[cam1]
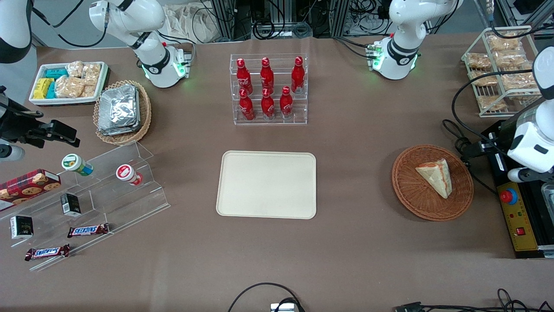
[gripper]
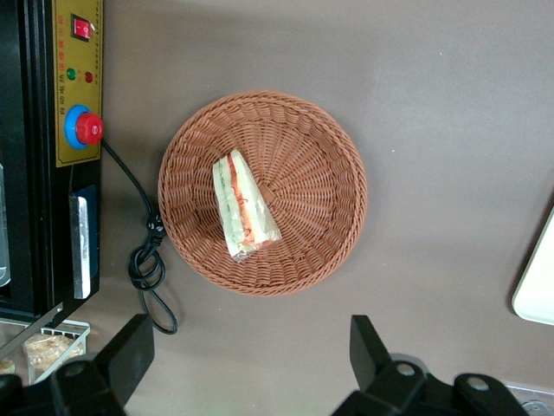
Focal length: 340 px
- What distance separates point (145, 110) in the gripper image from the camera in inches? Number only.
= 19.6
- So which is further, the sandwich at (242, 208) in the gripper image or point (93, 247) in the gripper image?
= point (93, 247) in the gripper image
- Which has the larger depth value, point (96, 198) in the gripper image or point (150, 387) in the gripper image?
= point (150, 387) in the gripper image
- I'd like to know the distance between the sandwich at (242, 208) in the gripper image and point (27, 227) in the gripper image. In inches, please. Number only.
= 10.3
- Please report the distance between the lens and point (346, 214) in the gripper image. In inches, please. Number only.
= 18.9
